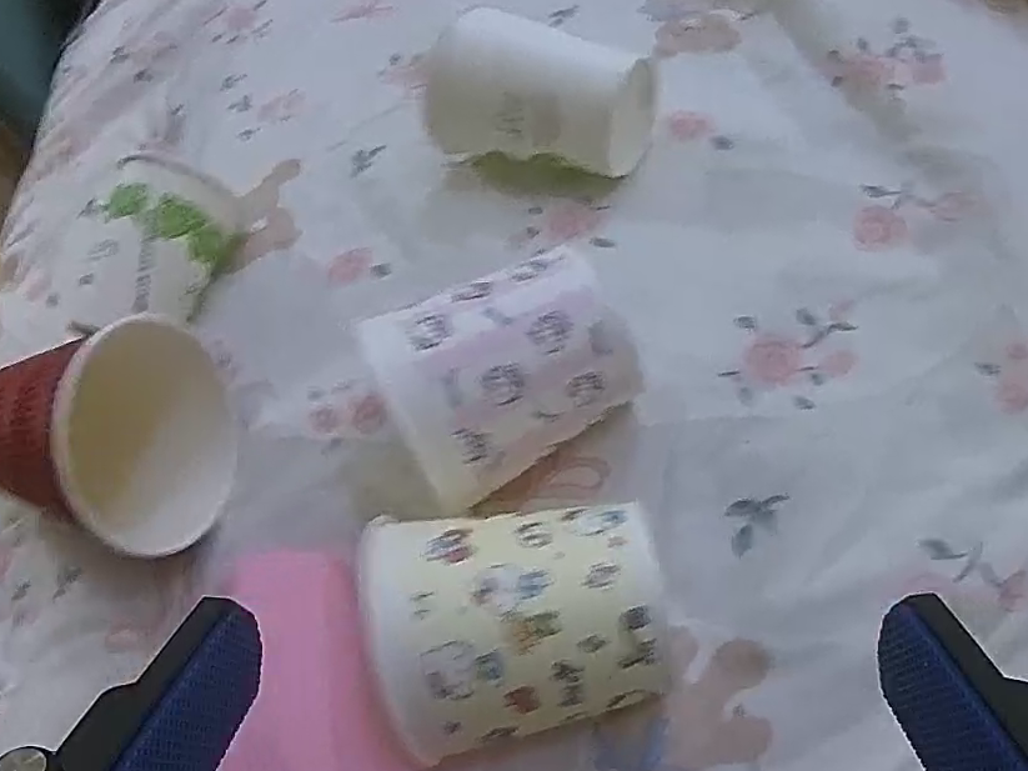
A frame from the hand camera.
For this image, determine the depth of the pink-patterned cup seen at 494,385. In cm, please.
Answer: 21.3 cm
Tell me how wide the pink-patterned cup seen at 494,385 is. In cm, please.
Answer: 7.0 cm
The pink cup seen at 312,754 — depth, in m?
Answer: 0.169 m
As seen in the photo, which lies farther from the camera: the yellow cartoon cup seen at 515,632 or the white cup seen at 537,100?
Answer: the white cup
